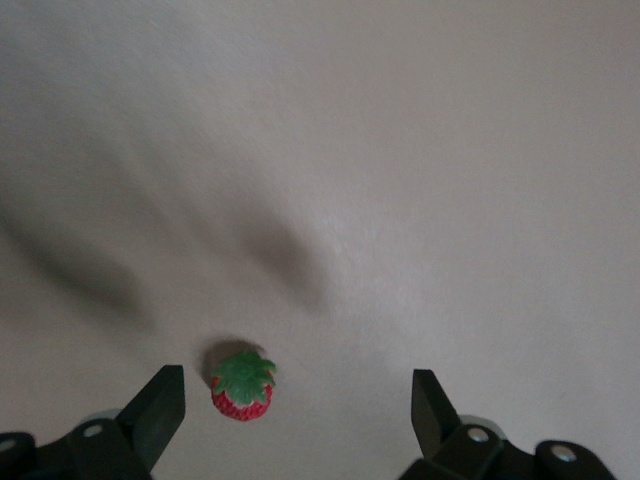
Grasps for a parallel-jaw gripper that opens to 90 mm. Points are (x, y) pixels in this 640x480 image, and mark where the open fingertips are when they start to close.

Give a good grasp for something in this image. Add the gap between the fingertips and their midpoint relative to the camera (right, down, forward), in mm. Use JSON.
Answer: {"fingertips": [[231, 326], [249, 430]], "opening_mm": 59, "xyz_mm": [-41, 68, 194]}

